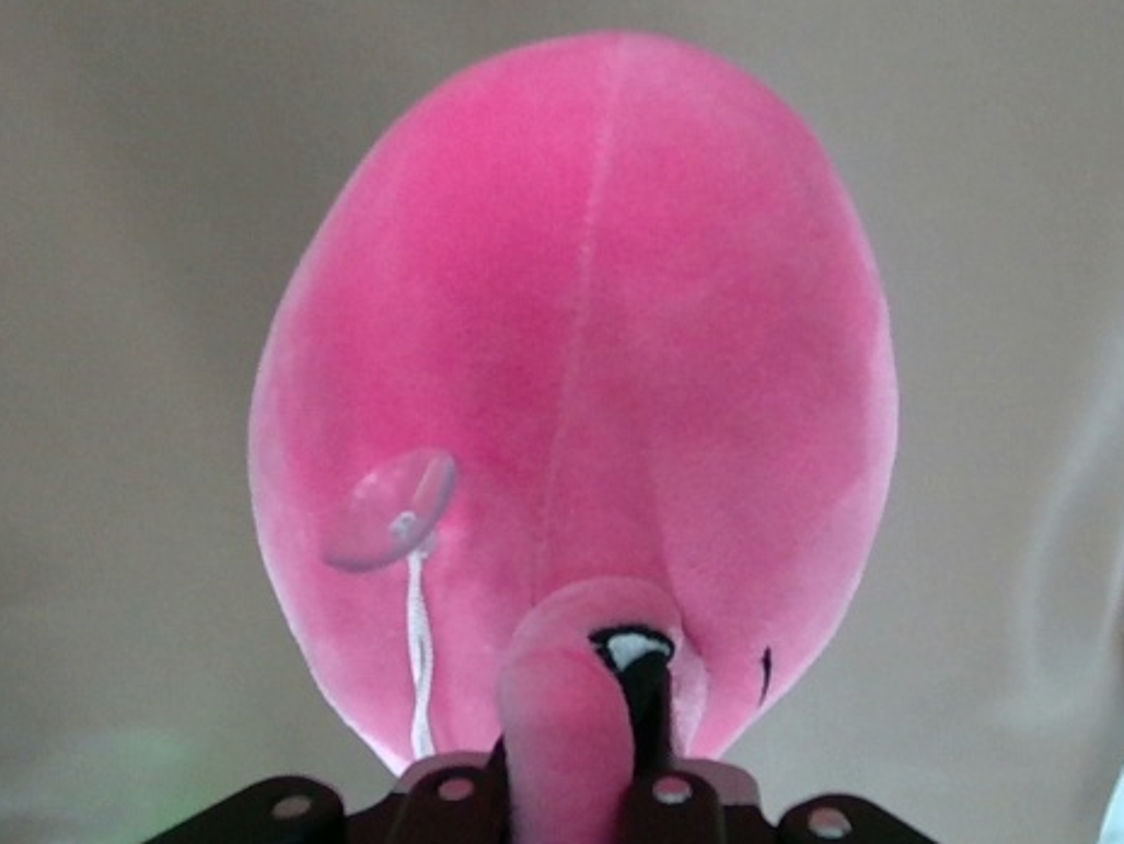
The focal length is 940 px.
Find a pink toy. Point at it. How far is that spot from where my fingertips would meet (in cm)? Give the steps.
Where the fingertips would meet: at (596, 761), depth ≈ 16.4 cm
Pink toy: at (576, 385), depth ≈ 15.9 cm
Forward = object depth − fingertip depth = 15.9 − 16.4 = -0.5 cm
Right of the fingertips ≈ -0.3 cm
Down from the fingertips ≈ -6.6 cm
Total distance = √(forward² + right² + down²) = √((-0.5)² + (-0.3)² + (-6.6)²) = 6.6 cm
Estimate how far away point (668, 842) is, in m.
0.11
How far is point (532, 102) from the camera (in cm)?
17.6
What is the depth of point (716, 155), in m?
0.17
